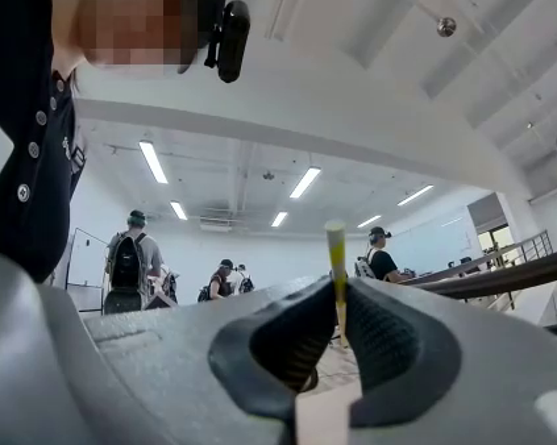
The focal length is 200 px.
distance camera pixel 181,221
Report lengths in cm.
650.9

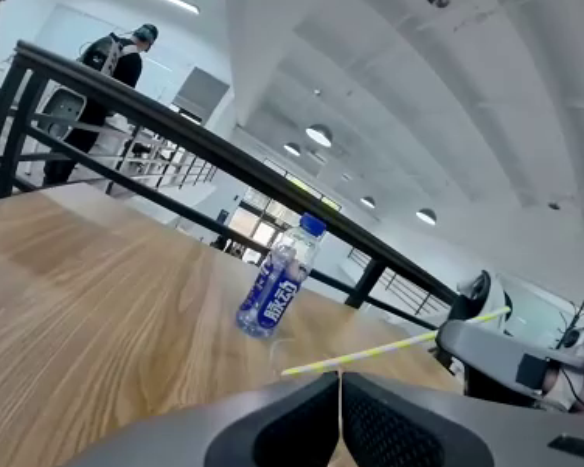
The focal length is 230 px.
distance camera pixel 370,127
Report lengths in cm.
490.4

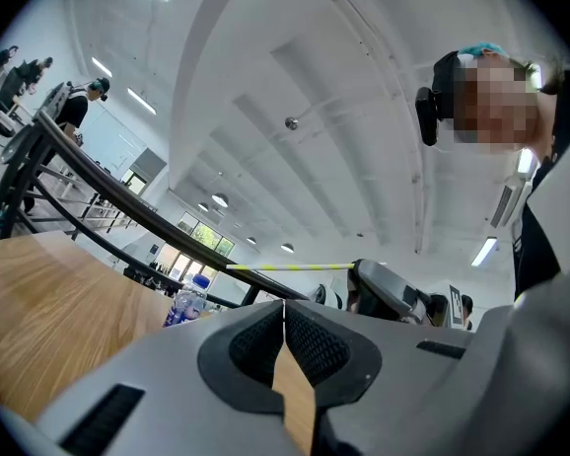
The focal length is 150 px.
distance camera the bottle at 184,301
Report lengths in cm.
27.5

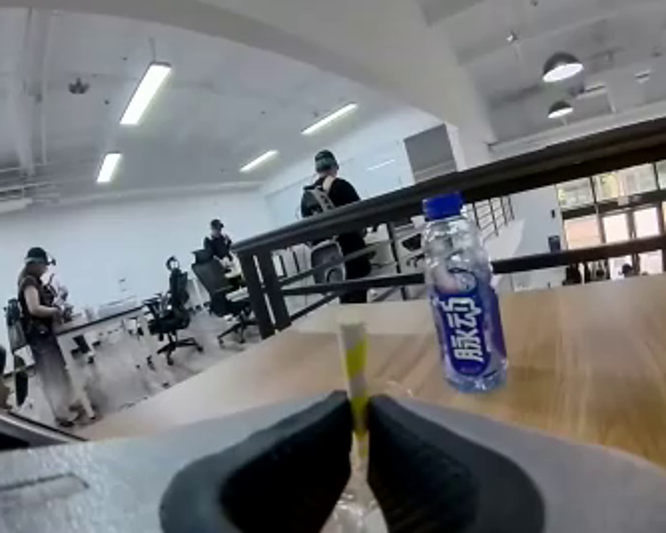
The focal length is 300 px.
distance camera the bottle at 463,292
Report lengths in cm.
27.0

